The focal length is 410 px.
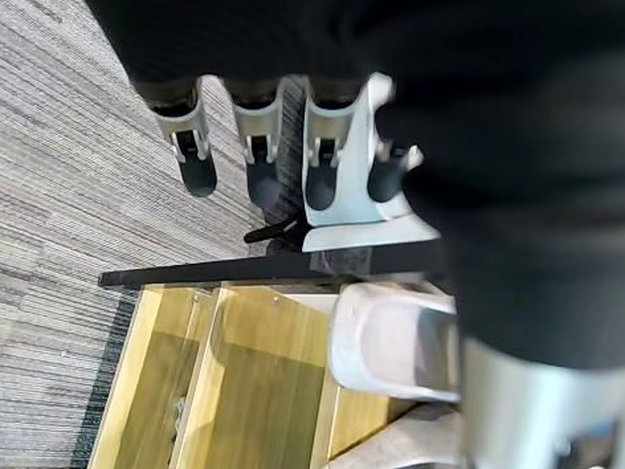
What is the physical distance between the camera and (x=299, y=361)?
52.5 cm

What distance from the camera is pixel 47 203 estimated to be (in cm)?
59.4

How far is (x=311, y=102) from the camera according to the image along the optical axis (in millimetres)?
144

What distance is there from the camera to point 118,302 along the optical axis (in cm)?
64.9

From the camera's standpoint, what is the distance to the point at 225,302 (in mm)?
454

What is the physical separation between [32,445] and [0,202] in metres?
0.328

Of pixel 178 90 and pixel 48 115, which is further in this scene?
pixel 48 115

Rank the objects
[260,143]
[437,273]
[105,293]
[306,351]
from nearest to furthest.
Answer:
1. [260,143]
2. [437,273]
3. [306,351]
4. [105,293]

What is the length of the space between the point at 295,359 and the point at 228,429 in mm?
120

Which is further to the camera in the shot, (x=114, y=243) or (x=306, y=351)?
(x=114, y=243)

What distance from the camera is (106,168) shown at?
658mm

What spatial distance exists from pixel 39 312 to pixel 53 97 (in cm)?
30.5

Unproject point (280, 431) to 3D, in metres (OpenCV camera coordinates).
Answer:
(-0.039, 0.241, 0.490)

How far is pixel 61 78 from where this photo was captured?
62.6 cm

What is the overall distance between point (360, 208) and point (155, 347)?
14.62 inches

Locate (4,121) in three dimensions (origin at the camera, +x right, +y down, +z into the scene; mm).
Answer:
(-406, -149, 569)

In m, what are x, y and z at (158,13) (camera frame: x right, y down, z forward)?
(-0.026, -0.038, 0.074)

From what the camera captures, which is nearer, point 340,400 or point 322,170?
point 322,170

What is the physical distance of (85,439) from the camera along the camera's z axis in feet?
1.949

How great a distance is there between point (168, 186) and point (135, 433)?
399 mm

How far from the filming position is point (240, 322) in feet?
1.529

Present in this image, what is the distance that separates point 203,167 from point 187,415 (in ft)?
1.094

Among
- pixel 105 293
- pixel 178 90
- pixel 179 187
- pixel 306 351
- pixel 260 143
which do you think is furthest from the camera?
pixel 179 187
